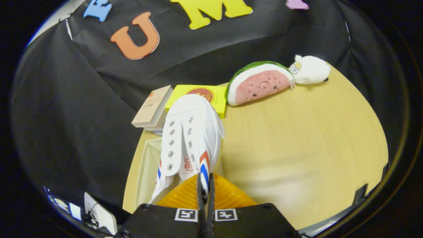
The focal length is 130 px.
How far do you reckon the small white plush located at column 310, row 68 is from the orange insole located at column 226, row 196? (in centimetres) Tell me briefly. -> I get 58.9cm.
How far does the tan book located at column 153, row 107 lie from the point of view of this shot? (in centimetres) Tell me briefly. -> Its depth is about 60.7cm.
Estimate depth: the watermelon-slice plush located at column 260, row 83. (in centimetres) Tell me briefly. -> About 47.7cm.
